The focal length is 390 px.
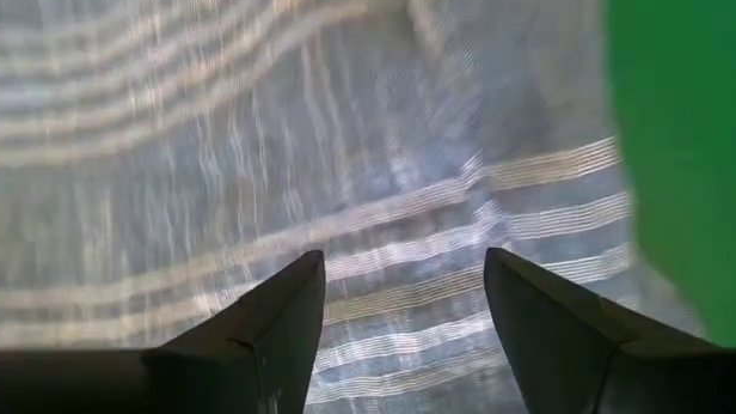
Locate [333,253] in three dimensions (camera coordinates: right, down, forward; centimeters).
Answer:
(-1.5, 2.0, 17.3)

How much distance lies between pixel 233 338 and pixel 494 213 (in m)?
0.126

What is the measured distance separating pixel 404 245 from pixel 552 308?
0.096 metres

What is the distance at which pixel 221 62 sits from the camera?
19.5 cm

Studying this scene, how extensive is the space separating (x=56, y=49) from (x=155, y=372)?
264 mm

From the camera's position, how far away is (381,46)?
0.584 ft

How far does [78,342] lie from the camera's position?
0.192 m

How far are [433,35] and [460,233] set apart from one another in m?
0.089

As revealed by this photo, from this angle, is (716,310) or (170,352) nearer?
(170,352)

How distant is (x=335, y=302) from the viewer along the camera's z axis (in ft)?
0.559

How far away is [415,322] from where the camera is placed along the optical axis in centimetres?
16.2

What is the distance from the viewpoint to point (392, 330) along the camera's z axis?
163mm

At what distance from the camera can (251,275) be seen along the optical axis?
0.179m

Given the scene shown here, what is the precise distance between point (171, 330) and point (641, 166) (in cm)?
21.8

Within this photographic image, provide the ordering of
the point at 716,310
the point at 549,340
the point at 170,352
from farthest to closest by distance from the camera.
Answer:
1. the point at 716,310
2. the point at 549,340
3. the point at 170,352

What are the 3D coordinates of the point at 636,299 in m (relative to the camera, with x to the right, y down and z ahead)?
(0.103, 0.036, 0.147)

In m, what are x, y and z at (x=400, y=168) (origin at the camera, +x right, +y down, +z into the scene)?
(0.014, -0.017, 0.171)

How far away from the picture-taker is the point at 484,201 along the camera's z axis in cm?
16.3

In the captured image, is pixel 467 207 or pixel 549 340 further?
pixel 467 207

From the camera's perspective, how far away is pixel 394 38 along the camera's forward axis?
0.580ft

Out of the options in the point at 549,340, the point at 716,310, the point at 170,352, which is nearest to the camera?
the point at 170,352

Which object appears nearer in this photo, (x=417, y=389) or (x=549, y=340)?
(x=549, y=340)

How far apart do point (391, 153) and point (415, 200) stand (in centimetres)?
2.3
